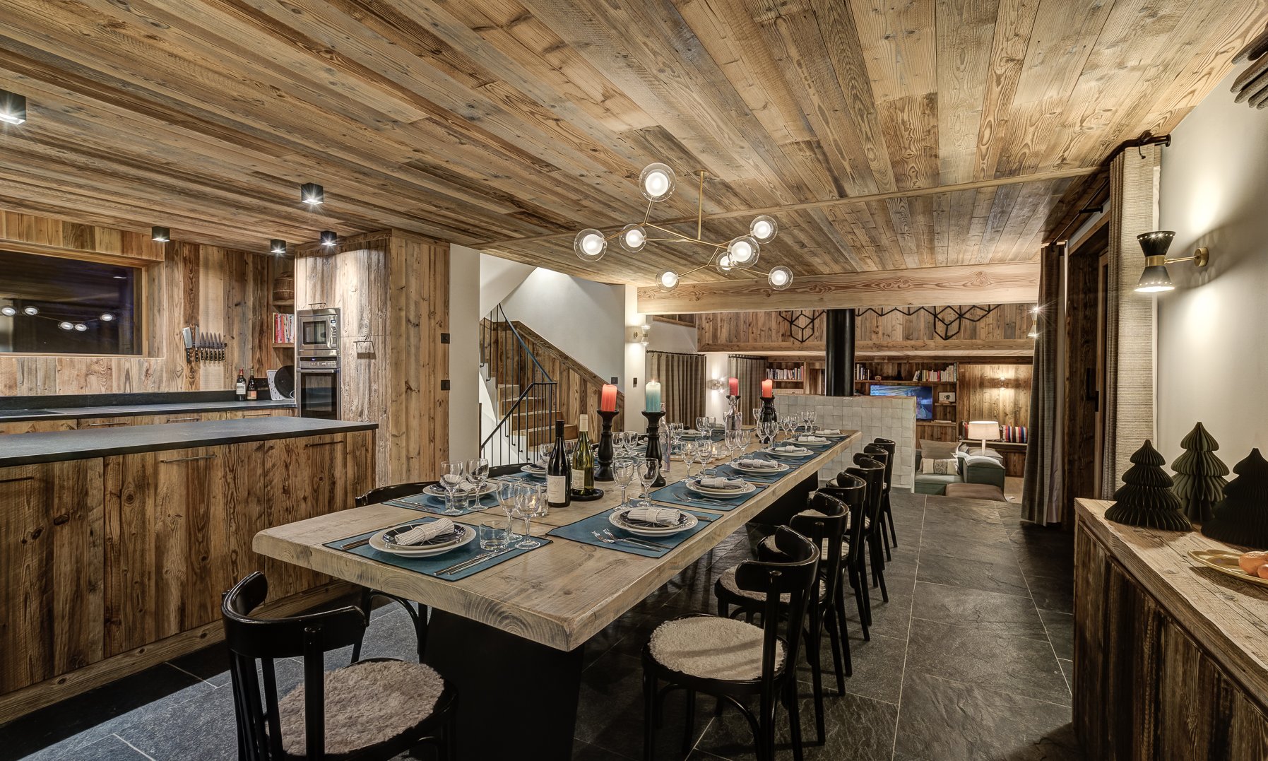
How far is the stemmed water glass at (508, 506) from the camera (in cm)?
164.2
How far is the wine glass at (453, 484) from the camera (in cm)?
193.5
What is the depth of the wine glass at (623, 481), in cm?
199.6
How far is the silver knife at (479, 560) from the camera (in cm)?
146.5
